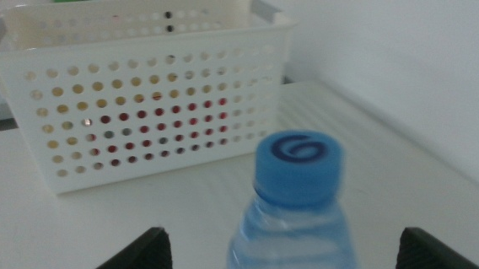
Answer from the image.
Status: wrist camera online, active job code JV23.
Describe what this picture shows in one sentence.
A clear plastic bottle with a blue cap stands on a white surface between dark gripper tips, with a white perforated basket behind it.

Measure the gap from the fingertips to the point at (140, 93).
The distance from the fingertips to the point at (140, 93) is 0.256 meters.

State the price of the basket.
The photo can't tell me what the basket cost.

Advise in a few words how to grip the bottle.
Gently, from both sides, keeping it upright.

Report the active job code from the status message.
The active job code is JV23.

